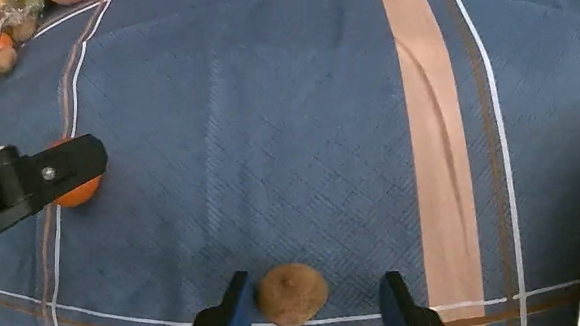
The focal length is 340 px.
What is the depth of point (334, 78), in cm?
15.3
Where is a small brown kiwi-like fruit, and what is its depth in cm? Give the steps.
Location: (293, 294)
Opposite edges: (265, 317), (316, 269)
Span in the image = sqrt((316 - 265)**2 + (317 - 269)**2) = 70 px
True span ~ 2.7 cm
Depth = focal length * true span / span in the image = 340 * 2.7 / 70 = 13.1 cm
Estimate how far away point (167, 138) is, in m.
0.16
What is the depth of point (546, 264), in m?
0.13
